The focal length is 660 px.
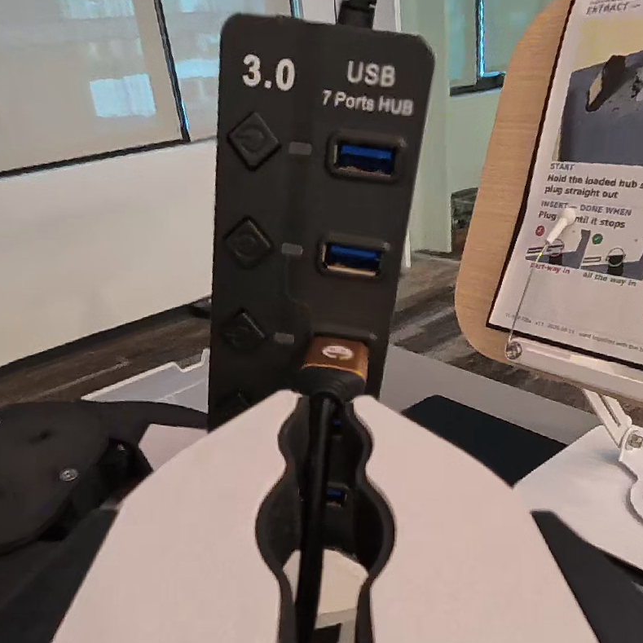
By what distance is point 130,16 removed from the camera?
3.010 meters

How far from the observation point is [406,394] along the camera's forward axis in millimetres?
694

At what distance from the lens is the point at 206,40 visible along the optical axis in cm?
324.8

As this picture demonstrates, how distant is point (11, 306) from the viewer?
9.147ft

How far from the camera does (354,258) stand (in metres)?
0.154

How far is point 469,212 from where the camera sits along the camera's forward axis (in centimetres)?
420.1
